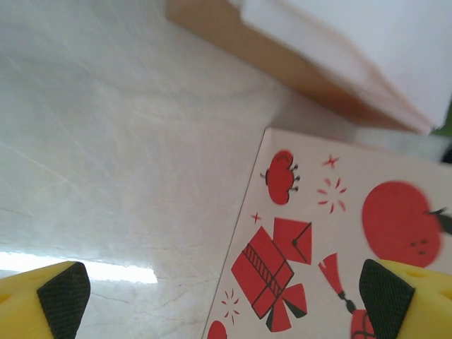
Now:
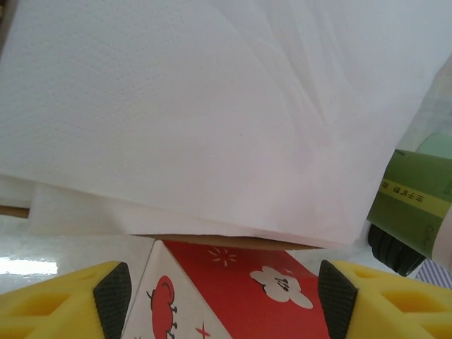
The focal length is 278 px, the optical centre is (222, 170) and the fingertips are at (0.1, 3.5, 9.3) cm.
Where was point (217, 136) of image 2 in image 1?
out of view
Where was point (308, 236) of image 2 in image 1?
[408, 101]
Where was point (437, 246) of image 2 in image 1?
out of view
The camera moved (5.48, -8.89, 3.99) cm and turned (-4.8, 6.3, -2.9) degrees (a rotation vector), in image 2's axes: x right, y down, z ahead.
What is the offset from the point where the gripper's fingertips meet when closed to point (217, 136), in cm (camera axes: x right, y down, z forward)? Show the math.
Match in image 1: out of view, so can't triangulate
Estimated depth ≈ 9.6 cm
Right of the camera = (x - centre x) * depth / focal length = (217 - 222) * 9.6 / 278 = -0.2 cm
Down from the camera = (y - centre y) * depth / focal length = (136 - 170) * 9.6 / 278 = -1.2 cm
From the fingertips = (right, down, depth) - fingertips = (-0.2, -1.2, 9.6) - (0.1, 3.5, 9.3) = (-0.3, -4.7, 0.3) cm
Between the fingers? no
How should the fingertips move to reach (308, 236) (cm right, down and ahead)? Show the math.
Match in image 1: (408, 101)
Lens distortion: small
With the camera's turn undone = (408, 101) rotated by (4.8, -6.3, 2.9) degrees = (374, 90)
Parallax in y = 90 - 236 = -146 px
Pixels from centre = 90 - 170 = -80 px
Depth = (focal length * move down - pixels from centre * move ahead) / parallax = (278 * (-8.89) - (-80) * 3.99) / (-146) = (-2471.42 - (-319.2)) / (-146) = -2152.22 / (-146) = 14.7 cm
Right of the camera = (x - centre x) * depth / focal length = (308 - 222) * 14.7 / 278 = 4.5 cm
Down from the camera = (y - centre y) * depth / focal length = (236 - 170) * 14.7 / 278 = 3.5 cm
From the fingertips = (right, down, depth) - fingertips = (4.5, 3.5, 14.7) - (0.1, 3.5, 9.3) = (4.4, 0.0, 5.4) cm
Between the fingers? no
